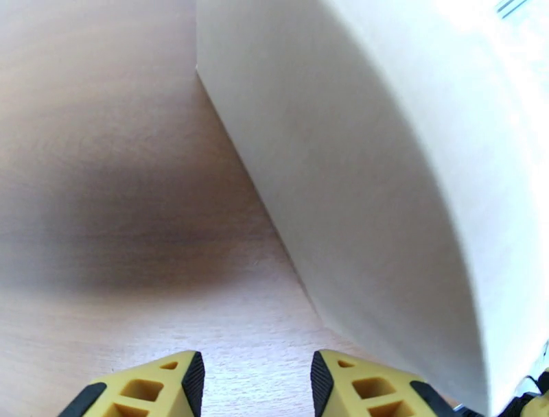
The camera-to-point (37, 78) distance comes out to 18.2 cm.
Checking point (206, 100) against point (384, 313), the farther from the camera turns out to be point (206, 100).
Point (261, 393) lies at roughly 19.1 cm from the camera.
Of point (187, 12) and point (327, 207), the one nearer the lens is point (327, 207).
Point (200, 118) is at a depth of 20.8 cm.
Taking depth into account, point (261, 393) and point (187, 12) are 34.2 cm apart.
